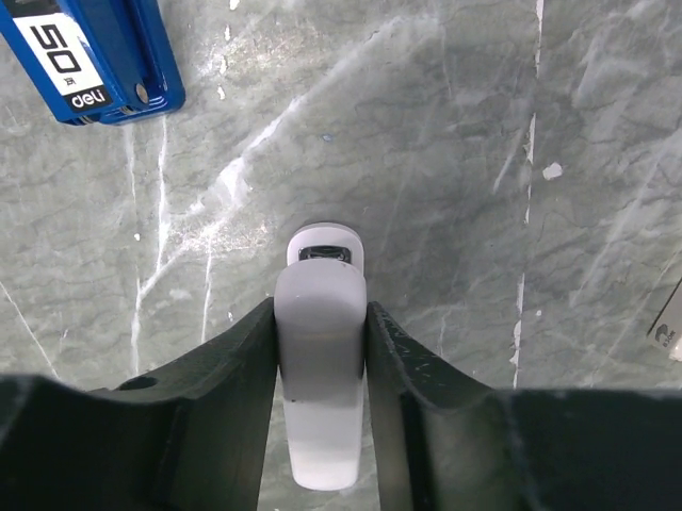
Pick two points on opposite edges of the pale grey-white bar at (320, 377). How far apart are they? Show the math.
Actual size ≈ 10.6 cm
Opposite edges: (320, 224), (320, 490)
Apparent size = 490 − 224 = 266 px
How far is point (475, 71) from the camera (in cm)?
14.4
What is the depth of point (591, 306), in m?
0.177
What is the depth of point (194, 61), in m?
0.144
